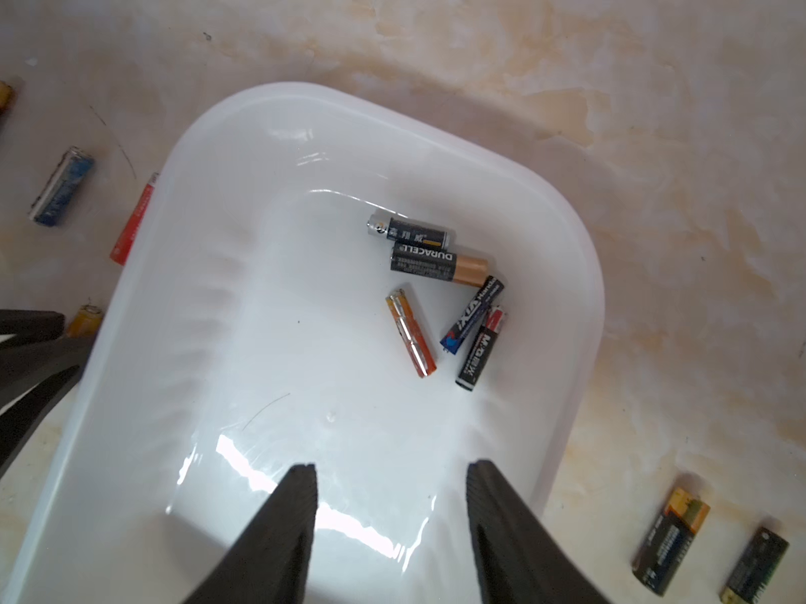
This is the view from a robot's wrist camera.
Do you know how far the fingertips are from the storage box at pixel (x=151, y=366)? 4 in
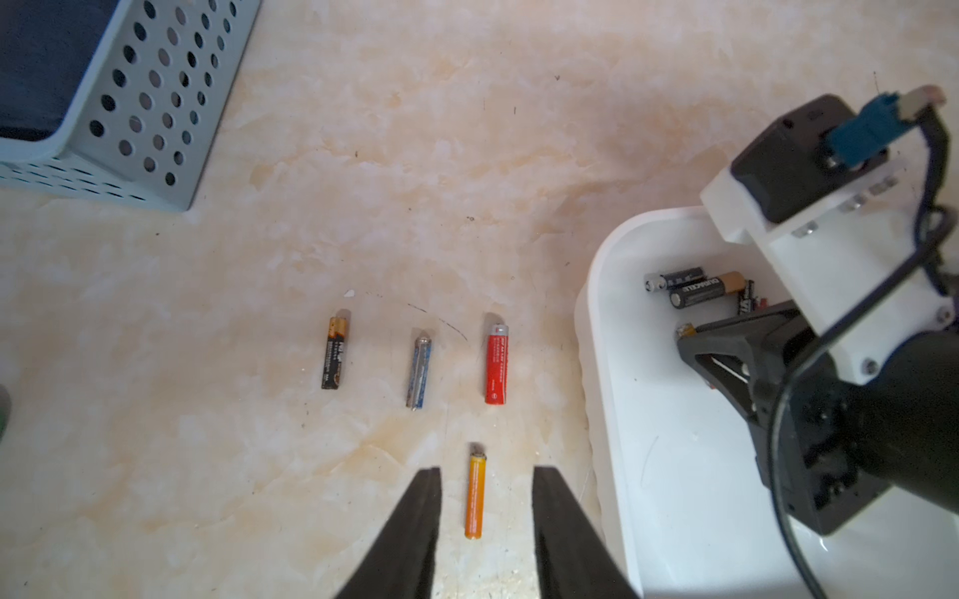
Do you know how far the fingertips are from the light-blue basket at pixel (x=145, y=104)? 11 in
